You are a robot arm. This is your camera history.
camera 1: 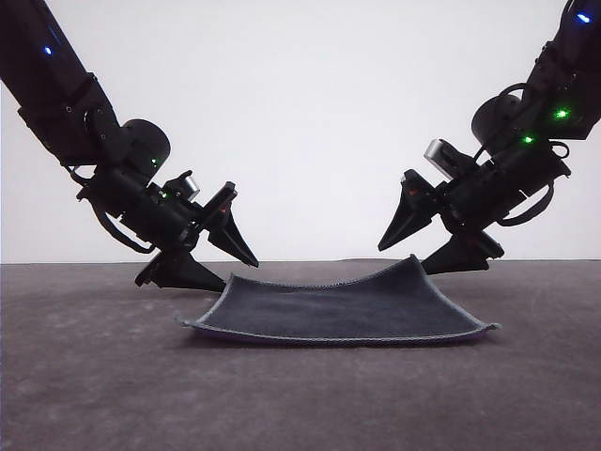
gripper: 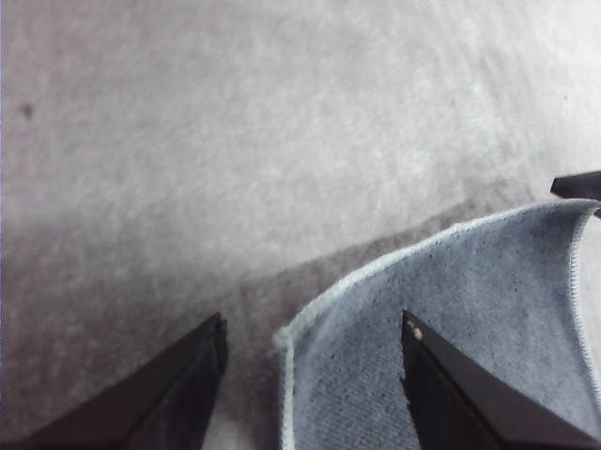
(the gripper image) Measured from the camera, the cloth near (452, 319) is 20 centimetres away.
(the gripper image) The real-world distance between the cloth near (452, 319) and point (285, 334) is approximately 10 centimetres.
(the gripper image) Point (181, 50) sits 15 centimetres from the camera.
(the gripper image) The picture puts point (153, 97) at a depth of 14 centimetres.
